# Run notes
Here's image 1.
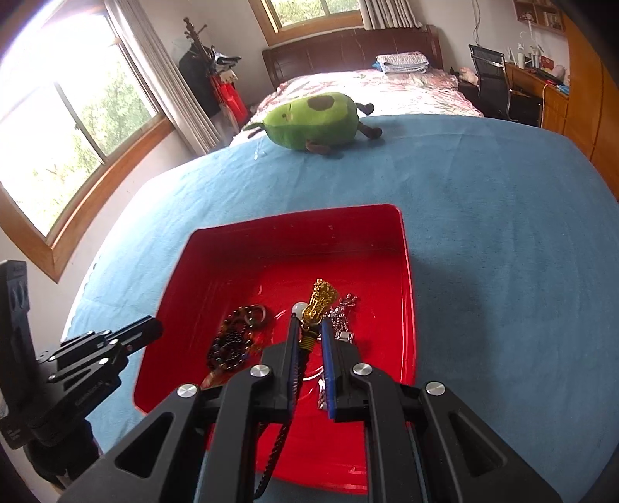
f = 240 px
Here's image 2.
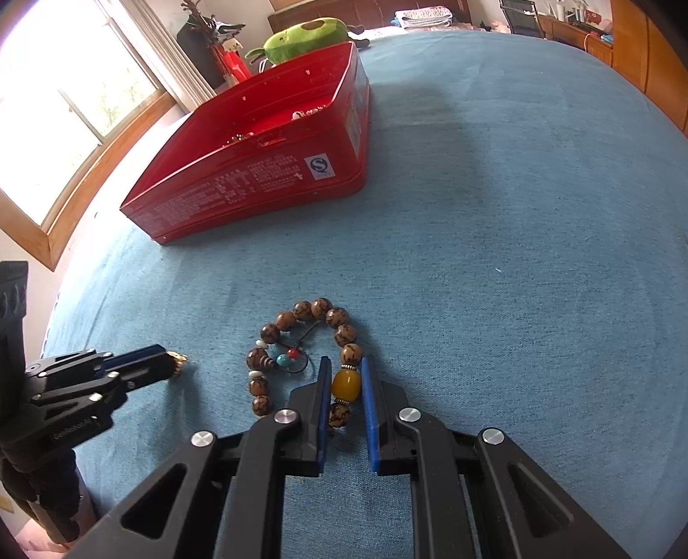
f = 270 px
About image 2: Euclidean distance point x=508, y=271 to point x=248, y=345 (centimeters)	15.6
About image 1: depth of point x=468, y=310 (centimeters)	19.1
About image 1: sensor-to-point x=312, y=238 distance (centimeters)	26.3
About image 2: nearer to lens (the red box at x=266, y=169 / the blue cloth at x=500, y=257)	blue cloth
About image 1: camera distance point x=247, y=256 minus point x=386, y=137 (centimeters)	-8.2
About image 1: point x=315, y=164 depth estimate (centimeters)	39.6
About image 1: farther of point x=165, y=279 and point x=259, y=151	point x=259, y=151
